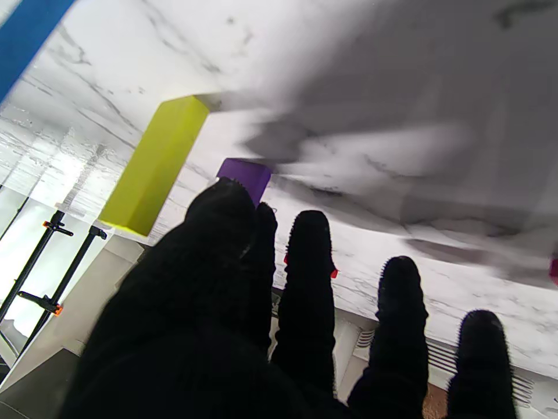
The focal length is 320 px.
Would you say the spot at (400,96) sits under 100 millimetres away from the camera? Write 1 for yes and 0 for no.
1
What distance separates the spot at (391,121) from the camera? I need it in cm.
Roughly 7.3 centimetres.
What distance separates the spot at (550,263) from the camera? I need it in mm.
Estimated at 102 millimetres.
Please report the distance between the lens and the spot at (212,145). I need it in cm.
The spot at (212,145) sits about 12.3 centimetres away.
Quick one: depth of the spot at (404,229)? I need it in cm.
Approximately 12.7 centimetres.
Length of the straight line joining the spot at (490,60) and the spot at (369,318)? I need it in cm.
Approximately 56.6 centimetres.
